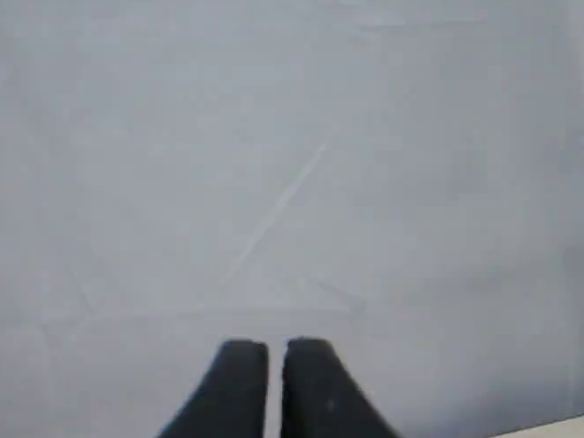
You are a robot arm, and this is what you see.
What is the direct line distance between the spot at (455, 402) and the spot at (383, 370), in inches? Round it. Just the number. 3
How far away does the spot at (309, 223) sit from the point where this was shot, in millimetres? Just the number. 712
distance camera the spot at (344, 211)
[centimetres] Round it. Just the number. 71
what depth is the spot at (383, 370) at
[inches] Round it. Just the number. 29
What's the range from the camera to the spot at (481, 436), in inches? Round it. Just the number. 30
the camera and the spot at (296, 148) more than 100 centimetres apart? nope
